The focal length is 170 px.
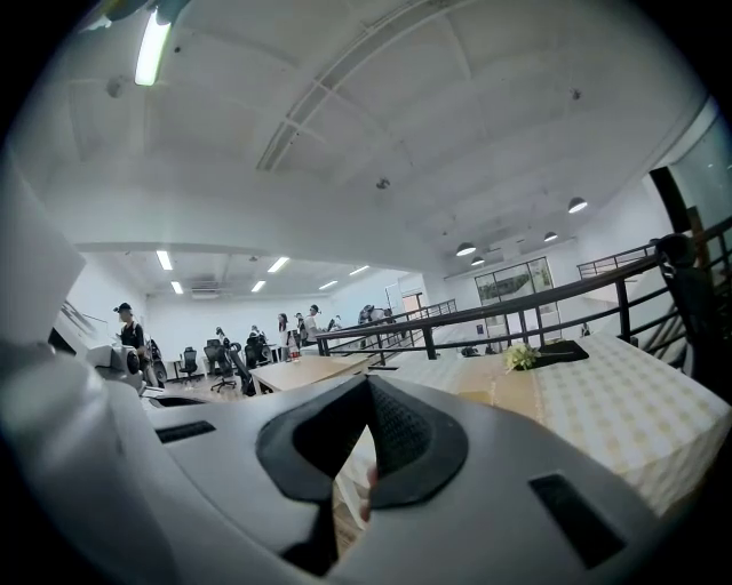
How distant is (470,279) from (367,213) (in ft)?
15.37

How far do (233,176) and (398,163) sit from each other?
2.64 metres

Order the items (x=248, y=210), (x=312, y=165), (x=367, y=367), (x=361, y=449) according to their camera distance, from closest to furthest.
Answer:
(x=361, y=449), (x=367, y=367), (x=248, y=210), (x=312, y=165)

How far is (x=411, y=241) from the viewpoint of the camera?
4655 millimetres

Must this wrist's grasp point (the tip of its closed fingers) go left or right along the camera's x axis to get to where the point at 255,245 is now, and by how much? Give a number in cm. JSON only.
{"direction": "left", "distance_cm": 138.5}

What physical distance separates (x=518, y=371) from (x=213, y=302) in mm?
6686

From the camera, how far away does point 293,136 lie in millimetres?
1610

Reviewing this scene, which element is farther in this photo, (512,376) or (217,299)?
(217,299)

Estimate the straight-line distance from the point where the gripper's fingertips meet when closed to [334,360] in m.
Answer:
1.79

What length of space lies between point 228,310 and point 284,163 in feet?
15.55

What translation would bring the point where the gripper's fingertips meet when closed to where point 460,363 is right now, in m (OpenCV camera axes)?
(0.513, 0.366, 0.750)

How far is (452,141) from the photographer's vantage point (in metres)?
2.26

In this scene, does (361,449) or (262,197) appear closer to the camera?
(361,449)

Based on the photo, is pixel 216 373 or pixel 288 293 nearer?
pixel 216 373

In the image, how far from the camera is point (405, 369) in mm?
1011

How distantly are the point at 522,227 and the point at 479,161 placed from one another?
12.280 feet

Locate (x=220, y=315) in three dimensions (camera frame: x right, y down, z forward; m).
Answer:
(-4.665, 0.844, 4.377)

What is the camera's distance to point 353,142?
2131 mm

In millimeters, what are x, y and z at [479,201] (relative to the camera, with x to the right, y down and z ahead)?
(2951, -2345, 3888)

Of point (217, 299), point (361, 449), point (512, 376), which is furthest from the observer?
point (217, 299)

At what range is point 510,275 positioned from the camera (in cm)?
519.1

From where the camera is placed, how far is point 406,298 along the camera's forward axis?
530.2 cm

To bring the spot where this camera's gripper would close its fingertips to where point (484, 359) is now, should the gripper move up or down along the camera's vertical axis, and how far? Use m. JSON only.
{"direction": "down", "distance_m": 0.334}

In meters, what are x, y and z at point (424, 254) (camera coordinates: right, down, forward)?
(1.718, -1.083, 5.183)

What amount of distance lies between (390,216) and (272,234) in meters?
2.92

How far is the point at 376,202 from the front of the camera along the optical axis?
363.9 centimetres

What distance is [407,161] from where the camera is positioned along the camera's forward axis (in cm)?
266.8
